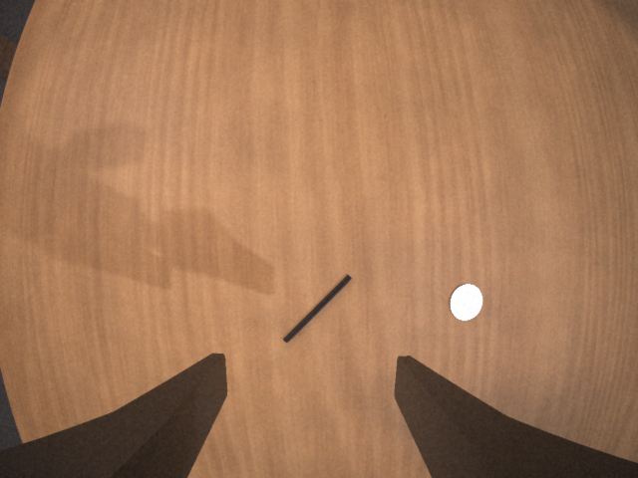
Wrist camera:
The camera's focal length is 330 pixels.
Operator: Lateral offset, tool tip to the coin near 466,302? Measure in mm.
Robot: Right: 107 millimeters
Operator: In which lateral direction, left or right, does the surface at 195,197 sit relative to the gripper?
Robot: Left
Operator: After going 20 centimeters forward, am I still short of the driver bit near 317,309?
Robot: No
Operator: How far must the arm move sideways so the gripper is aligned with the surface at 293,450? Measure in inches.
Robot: Left: 0.6 inches
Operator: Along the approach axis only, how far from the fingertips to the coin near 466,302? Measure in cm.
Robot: 9.8 centimeters
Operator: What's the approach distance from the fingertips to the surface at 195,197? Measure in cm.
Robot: 10.4 centimeters
